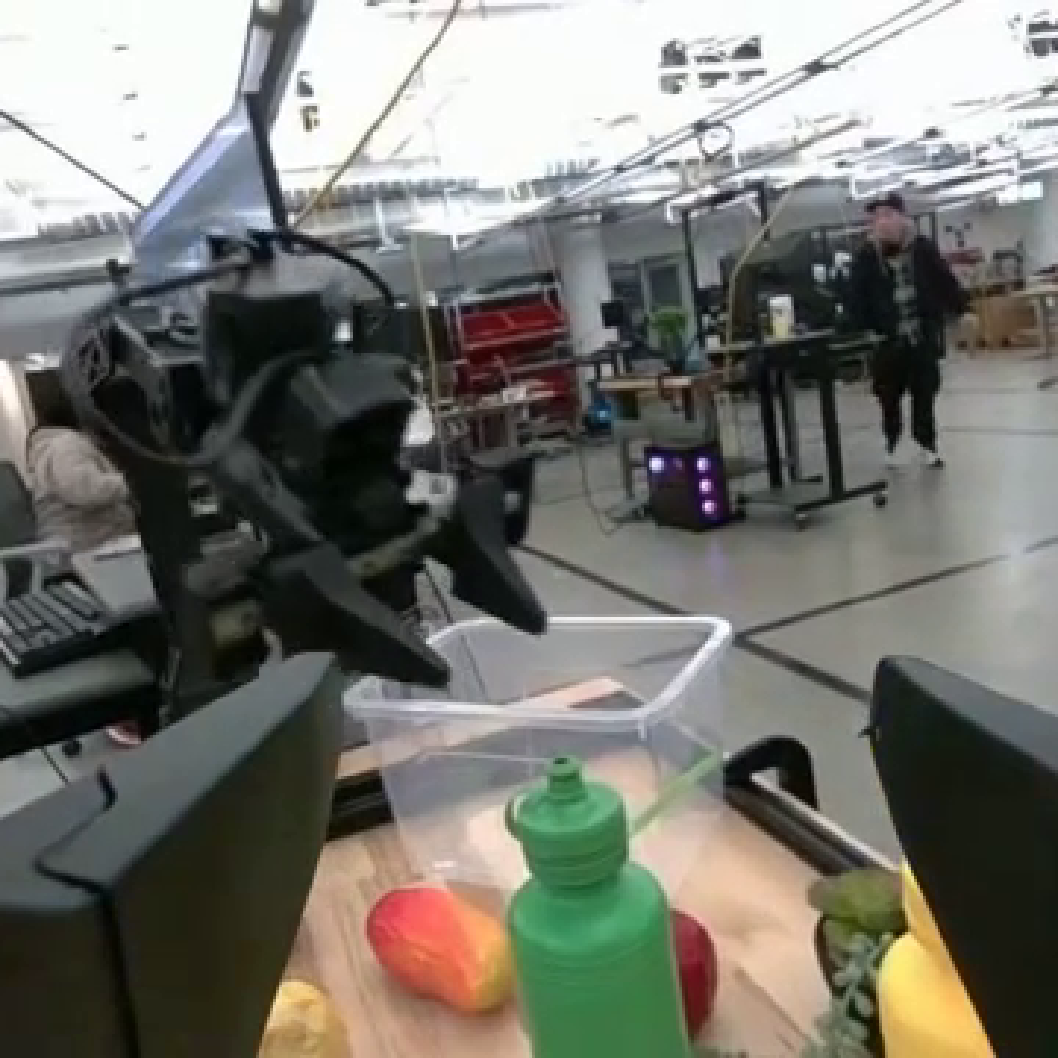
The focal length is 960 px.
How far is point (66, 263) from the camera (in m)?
5.64
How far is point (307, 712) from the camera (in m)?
0.09
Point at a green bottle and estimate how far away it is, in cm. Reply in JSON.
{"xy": [592, 927], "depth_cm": 40.4}
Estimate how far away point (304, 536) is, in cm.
41.3
